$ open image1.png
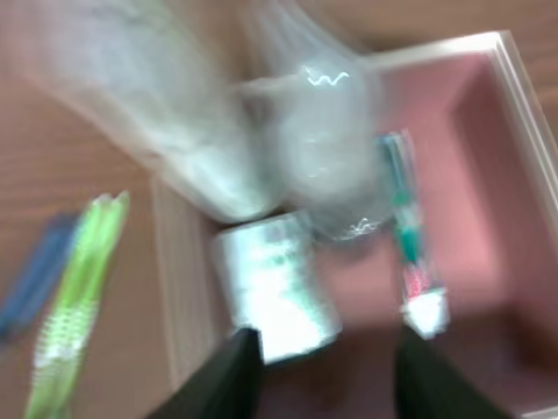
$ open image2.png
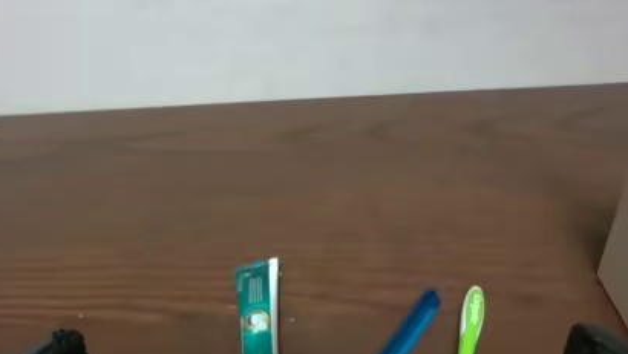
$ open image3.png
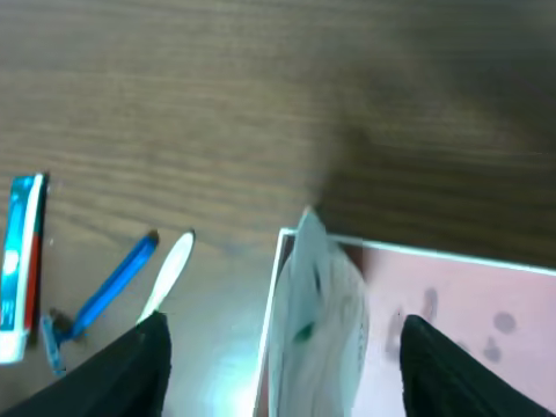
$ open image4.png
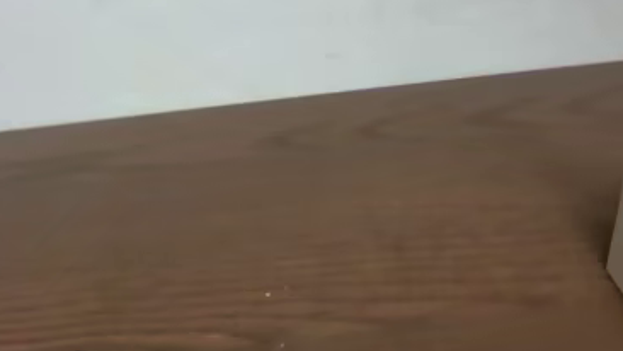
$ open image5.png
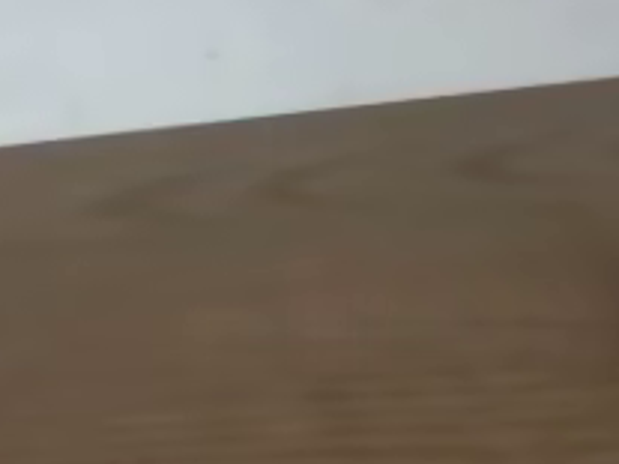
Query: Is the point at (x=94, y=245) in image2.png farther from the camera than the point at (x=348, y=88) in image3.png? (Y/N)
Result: Y.
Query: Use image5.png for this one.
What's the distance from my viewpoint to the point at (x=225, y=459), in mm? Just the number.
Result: 353
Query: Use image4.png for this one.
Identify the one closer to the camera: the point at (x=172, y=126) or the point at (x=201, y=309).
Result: point at (x=201, y=309)
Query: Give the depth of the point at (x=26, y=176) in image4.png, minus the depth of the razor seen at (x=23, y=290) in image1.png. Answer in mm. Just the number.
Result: 232
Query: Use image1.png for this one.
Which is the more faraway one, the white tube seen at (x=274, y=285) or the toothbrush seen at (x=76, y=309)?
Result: toothbrush
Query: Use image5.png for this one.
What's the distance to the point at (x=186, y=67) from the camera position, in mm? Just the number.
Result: 598
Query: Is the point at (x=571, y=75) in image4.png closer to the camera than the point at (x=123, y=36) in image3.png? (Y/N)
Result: N.
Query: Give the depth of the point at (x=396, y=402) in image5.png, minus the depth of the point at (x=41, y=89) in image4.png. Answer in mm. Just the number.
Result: -232
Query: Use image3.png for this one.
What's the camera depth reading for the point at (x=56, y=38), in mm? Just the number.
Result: 324
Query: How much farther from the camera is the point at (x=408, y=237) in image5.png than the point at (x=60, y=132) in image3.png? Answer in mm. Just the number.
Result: 170
